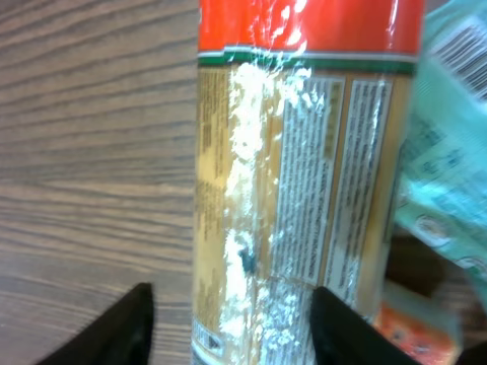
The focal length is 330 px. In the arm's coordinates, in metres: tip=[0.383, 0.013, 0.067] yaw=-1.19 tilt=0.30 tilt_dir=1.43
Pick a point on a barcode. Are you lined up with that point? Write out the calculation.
Barcode: at (476, 56)
Spot straight below the gripper: (255, 250)
Gap right in the picture ≈ 0.066 m
Gap up in the picture ≈ 0.069 m
Picture right, in the arm's axes = (cos(yaw), sin(yaw)) = (cos(-1.19), sin(-1.19)) = (0.372, -0.928)
Picture up, in the arm's axes = (-sin(yaw), cos(yaw)) = (0.928, 0.372)
Move = gap right * picture right + gap up * picture up = 0.066 * (0.372, -0.928) + 0.069 * (0.928, 0.372) = (0.089, -0.036) m
Goal = tip + move = (0.383, 0.013) + (0.089, -0.036) = (0.472, -0.023) m
Distance to move = sqrt(0.089^2 + (-0.036)^2) = 0.096 m
Lined up (within 0.02 m)? 0.096 >= 0.02, so no
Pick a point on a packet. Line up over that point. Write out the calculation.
Packet: at (307, 62)
Spot straight below the gripper: (255, 250)
Gap right in the picture ≈ 0.016 m
Gap up in the picture ≈ 0.067 m
Picture right, in the arm's axes = (cos(yaw), sin(yaw)) = (cos(-1.19), sin(-1.19)) = (0.372, -0.928)
Picture up, in the arm's axes = (-sin(yaw), cos(yaw)) = (0.928, 0.372)
Move = gap right * picture right + gap up * picture up = 0.016 * (0.372, -0.928) + 0.067 * (0.928, 0.372) = (0.068, 0.010) m
Goal = tip + move = (0.383, 0.013) + (0.068, 0.010) = (0.451, 0.023) m
Distance to move = sqrt(0.068^2 + 0.010^2) = 0.069 m
Lined up already (within 0.02 m)? 0.069 >= 0.02, so no
